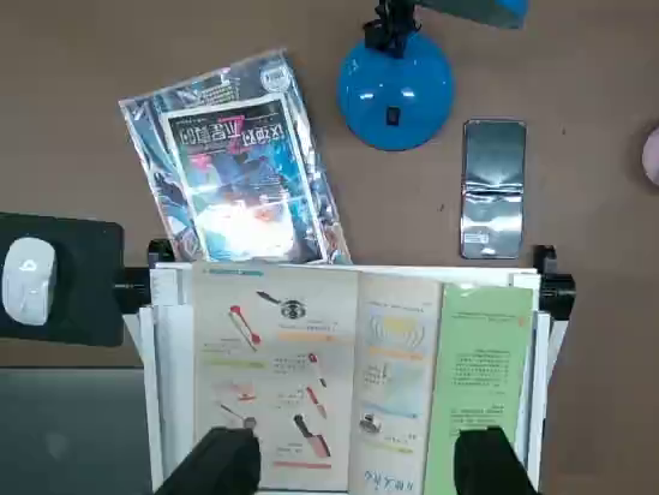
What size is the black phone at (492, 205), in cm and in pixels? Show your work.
Real size ≈ 16.8 cm
Edge pixels: (491, 258), (495, 118)
Size in pixels = √((495 - 491)² + (258 - 118)²) = 140 px
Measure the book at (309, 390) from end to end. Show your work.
Real size ≈ 32.8 cm
Edge pixels: (194, 378), (518, 412)
Size in pixels = √((518 - 194)² + (412 - 378)²) = 326 px
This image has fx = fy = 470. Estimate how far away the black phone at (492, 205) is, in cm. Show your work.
Depth = focal length · real size / size in pixels = 470 · 16.8 / 140 = 56.4 cm
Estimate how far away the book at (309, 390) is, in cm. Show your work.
Depth = focal length · real size / size in pixels = 470 · 32.8 / 326 = 47.3 cm
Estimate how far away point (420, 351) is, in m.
0.434
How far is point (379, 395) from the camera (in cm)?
45.2
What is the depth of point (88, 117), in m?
0.565
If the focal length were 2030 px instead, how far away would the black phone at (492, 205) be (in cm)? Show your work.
Depth = focal length · real size / size in pixels = 2030 · 16.8 / 140 = 243.6 cm
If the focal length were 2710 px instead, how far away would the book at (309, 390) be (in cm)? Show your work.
Depth = focal length · real size / size in pixels = 2710 · 32.8 / 326 = 272.7 cm
